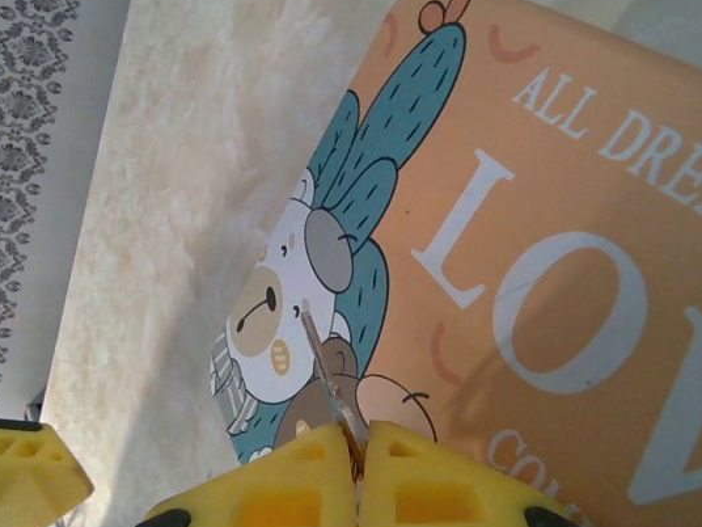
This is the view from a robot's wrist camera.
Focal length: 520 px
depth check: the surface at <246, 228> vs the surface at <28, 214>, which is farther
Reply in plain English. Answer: The farther one is the surface at <28, 214>.
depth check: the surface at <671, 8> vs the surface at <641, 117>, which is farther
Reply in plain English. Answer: The farther one is the surface at <671, 8>.
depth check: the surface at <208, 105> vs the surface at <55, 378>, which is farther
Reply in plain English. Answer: The farther one is the surface at <55, 378>.
